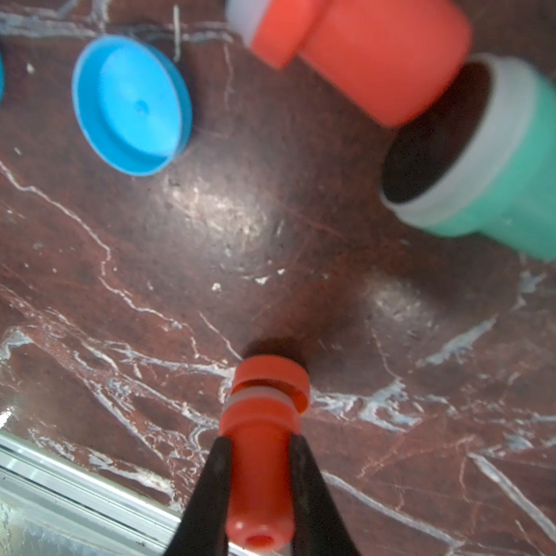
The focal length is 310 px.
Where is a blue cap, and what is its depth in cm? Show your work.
Pixel: (130, 89)
Edges: (82, 131), (180, 74)
Size in the image = sqrt((180 - 82)^2 + (131 - 74)^2) = 113 px
Real size: about 2.7 cm
Depth = focal length * real size / size in the image = 310 * 2.7 / 113 = 7.4 cm
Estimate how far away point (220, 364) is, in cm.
11.6
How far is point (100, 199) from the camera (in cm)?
9.3
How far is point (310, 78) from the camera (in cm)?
6.6
